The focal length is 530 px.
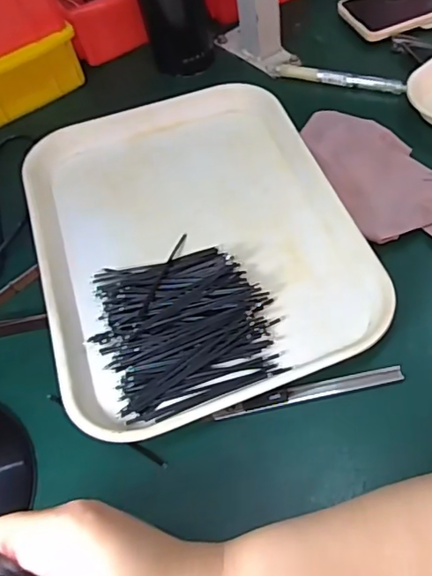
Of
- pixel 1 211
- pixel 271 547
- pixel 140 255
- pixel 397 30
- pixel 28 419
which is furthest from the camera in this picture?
pixel 397 30

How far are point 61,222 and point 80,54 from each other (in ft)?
0.73

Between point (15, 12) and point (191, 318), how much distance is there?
1.034ft

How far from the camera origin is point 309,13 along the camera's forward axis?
0.60 metres

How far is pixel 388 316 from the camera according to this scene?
1.121 feet

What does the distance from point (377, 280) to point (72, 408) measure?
217 millimetres

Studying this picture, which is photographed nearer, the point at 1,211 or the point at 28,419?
the point at 28,419

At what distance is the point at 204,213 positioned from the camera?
439 mm

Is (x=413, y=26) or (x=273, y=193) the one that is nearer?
(x=273, y=193)

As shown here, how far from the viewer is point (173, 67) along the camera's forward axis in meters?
0.55

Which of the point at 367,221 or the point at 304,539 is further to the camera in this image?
the point at 367,221

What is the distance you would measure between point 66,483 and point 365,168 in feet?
1.05

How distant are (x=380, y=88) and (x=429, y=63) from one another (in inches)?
2.10

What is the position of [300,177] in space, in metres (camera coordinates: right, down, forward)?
(0.075, -0.094, 0.437)

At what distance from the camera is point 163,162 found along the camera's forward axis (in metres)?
0.47

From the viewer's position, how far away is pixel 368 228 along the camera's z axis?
0.40 m

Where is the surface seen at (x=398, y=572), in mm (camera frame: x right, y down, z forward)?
(81, 124, 220)

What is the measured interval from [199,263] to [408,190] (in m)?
0.18

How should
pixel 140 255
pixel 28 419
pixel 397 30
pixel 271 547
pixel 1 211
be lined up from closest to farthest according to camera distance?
pixel 271 547 < pixel 28 419 < pixel 140 255 < pixel 1 211 < pixel 397 30

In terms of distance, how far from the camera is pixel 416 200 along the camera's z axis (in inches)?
15.62

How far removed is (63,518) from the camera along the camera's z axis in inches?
8.94

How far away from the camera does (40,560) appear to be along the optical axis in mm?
226

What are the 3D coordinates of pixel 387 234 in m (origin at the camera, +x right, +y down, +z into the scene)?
(0.136, -0.043, 0.392)
